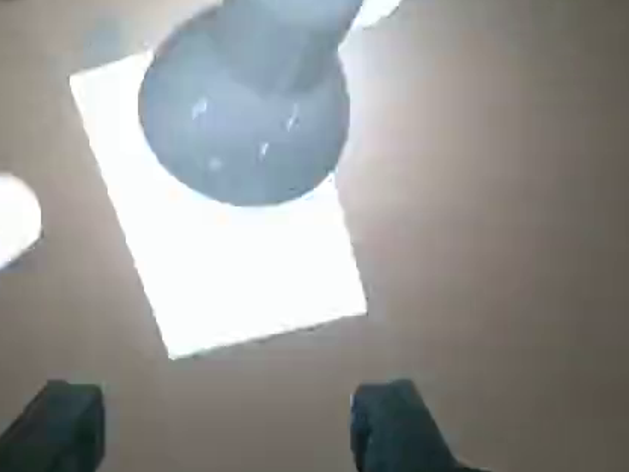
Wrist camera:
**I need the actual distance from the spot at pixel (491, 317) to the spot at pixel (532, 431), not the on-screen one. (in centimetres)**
13.9 cm

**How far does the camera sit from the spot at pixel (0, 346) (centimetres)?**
60.0 cm

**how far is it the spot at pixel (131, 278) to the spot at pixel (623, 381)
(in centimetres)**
51.3 cm

